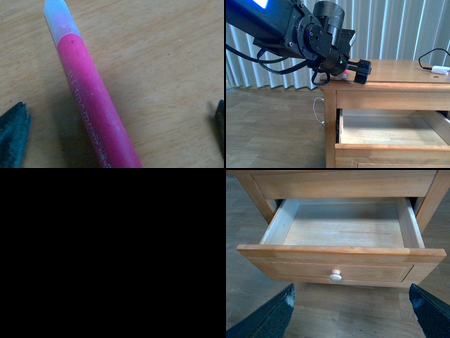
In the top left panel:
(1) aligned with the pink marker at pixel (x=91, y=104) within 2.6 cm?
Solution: Yes
